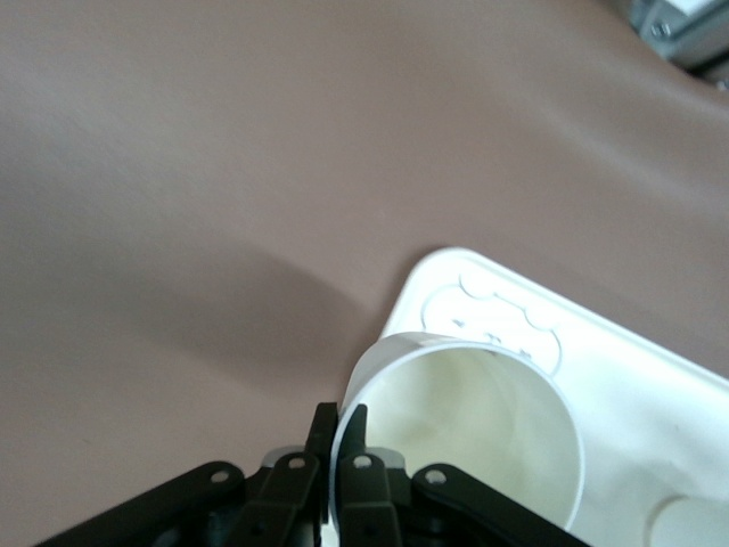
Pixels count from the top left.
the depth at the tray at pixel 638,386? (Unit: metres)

Maybe 0.302 metres.

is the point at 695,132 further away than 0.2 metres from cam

yes

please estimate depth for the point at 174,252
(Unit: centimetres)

It's about 26.9 centimetres away.

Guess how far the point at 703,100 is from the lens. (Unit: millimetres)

Close to 305 millimetres.

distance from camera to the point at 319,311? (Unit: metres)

Approximately 0.279 metres.

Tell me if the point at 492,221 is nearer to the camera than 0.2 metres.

no

